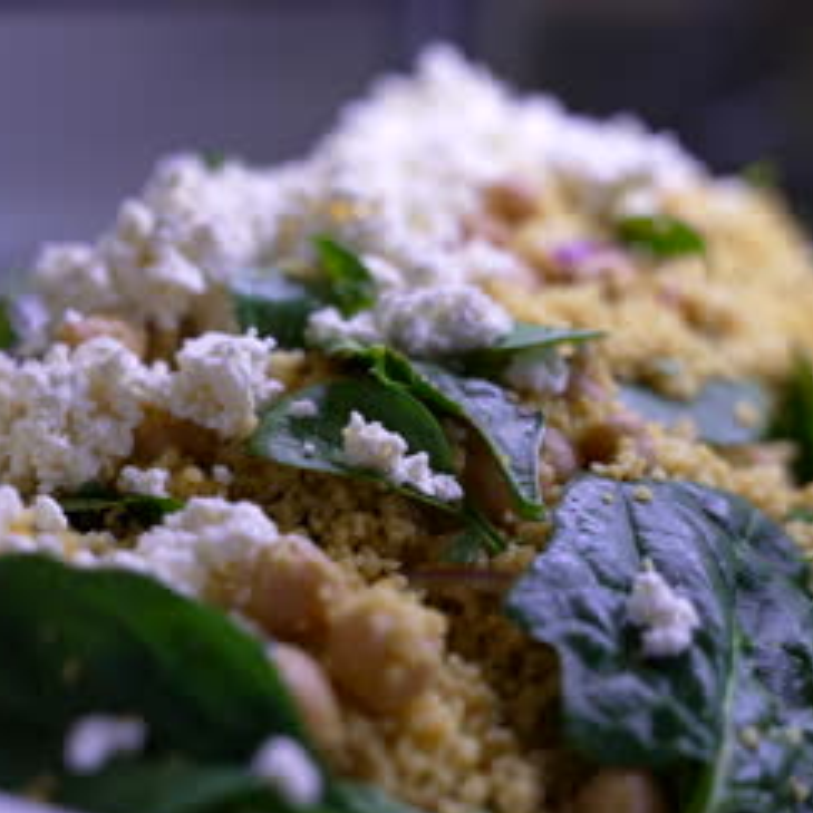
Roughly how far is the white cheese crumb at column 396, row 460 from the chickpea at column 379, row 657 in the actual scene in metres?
0.039
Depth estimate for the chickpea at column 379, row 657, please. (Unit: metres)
0.233
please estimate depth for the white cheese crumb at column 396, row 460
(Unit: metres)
0.265
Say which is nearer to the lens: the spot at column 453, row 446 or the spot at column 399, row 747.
spot at column 399, row 747
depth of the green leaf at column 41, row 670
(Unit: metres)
0.229
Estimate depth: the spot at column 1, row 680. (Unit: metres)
0.231
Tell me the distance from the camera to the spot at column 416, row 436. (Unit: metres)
0.275
